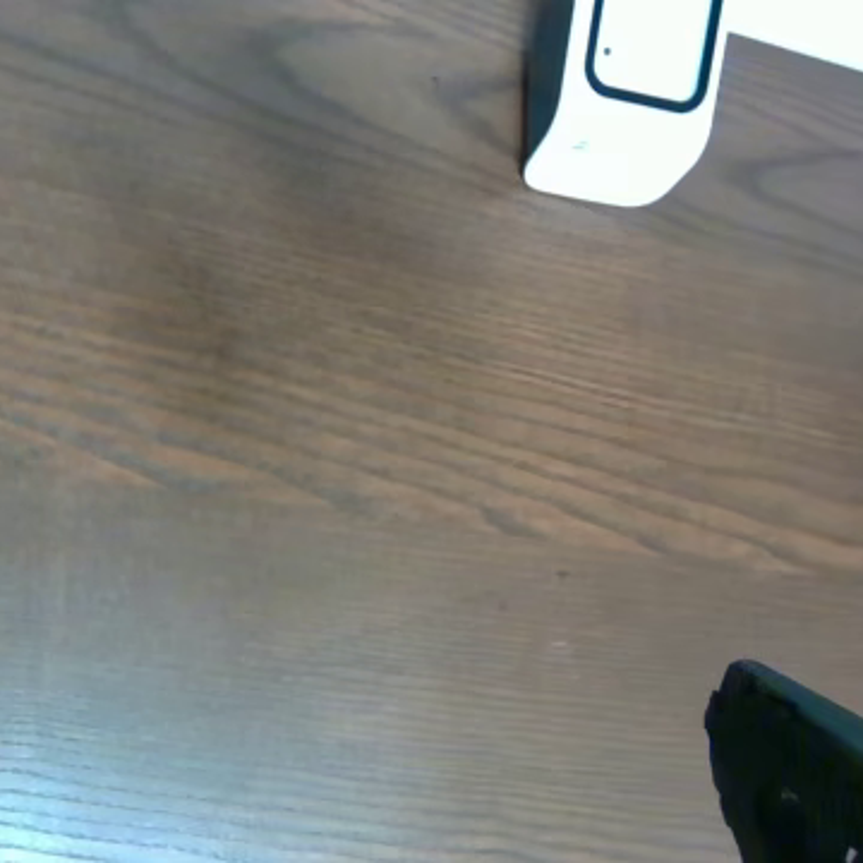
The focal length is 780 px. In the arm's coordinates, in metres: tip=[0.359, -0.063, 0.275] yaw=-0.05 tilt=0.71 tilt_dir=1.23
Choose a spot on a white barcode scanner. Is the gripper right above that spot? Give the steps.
White barcode scanner: at (626, 51)
Where the gripper would land: (175, 632)
Gap right in the picture ≈ 0.208 m
Gap up in the picture ≈ 0.295 m
Picture right, in the arm's axes = (cos(yaw), sin(yaw)) = (cos(-0.05), sin(-0.05)) = (0.999, -0.050)
Picture up, in the arm's axes = (-sin(yaw), cos(yaw)) = (0.050, 0.999)
Move = gap right × picture right + gap up × picture up = 0.208 × (0.999, -0.050) + 0.295 × (0.050, 0.999) = (0.223, 0.284) m
New position = tip + move = (0.359, -0.063) + (0.223, 0.284) = (0.582, 0.221) m
Length of the move = √(0.223² + 0.284²) = 0.361 m
Lined up (within 0.02 m)? 0.361 ≥ 0.02, so no
